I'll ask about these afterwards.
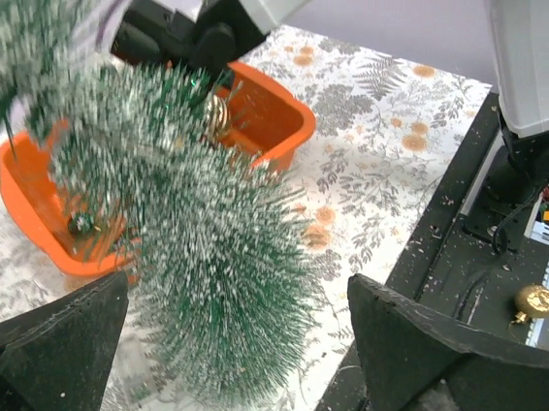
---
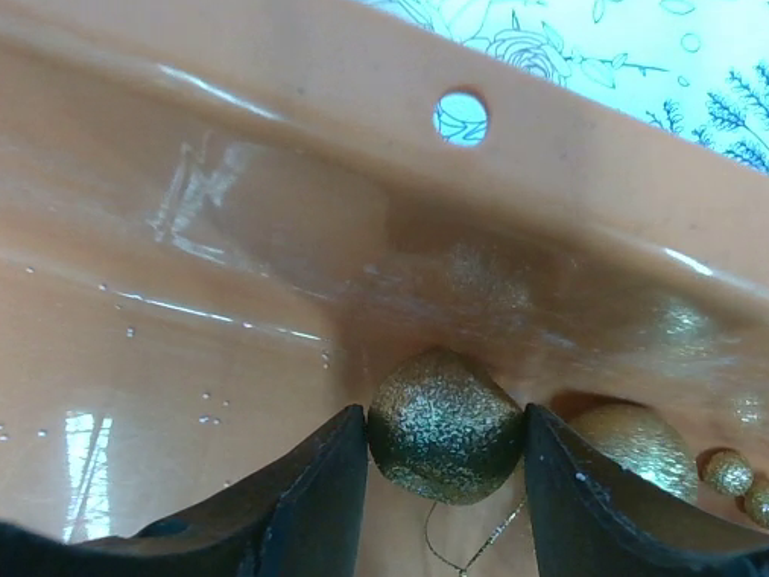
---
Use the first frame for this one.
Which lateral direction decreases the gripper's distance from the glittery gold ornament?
right
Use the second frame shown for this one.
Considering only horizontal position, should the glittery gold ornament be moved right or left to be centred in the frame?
left
